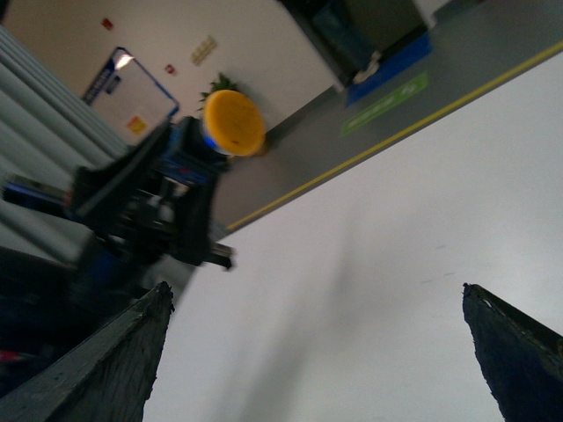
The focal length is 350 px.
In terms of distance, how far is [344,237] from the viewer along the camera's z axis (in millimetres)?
546

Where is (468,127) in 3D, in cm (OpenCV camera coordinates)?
(26.5, -12.6, 49.6)

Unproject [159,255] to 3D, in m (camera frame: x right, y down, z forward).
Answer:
(-0.094, 0.031, 0.268)

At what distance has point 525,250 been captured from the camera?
0.316 meters

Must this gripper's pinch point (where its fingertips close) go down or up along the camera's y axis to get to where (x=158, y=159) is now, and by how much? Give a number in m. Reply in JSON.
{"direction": "up", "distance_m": 0.057}

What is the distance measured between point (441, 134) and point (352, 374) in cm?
37.8

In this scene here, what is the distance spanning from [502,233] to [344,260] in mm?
214

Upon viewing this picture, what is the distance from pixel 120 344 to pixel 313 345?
1.301ft

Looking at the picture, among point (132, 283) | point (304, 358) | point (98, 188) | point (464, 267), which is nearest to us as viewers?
point (98, 188)

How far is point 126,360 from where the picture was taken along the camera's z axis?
75 mm

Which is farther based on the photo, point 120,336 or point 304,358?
point 304,358

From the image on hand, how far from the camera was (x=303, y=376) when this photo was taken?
0.414 meters

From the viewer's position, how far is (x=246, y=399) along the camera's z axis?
0.464 metres

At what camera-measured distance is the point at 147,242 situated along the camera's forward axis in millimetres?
258

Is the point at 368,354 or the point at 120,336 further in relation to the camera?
the point at 368,354

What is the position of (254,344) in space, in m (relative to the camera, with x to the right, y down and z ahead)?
(-0.042, 0.197, 0.534)

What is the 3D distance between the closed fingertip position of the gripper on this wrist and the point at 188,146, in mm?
144

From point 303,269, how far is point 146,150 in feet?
1.305

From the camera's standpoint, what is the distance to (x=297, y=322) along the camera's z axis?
0.492m

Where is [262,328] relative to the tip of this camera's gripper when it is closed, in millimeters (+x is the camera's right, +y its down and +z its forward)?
(-39, 154, 446)

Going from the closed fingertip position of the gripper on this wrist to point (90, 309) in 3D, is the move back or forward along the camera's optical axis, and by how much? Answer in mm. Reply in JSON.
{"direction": "forward", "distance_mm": 171}

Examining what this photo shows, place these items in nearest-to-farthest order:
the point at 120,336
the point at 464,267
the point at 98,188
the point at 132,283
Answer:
the point at 120,336, the point at 98,188, the point at 132,283, the point at 464,267

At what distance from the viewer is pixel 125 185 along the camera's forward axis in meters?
0.216

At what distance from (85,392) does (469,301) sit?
0.094 metres

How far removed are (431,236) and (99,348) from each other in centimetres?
40.3

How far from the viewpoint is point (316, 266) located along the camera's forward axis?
21.70 inches
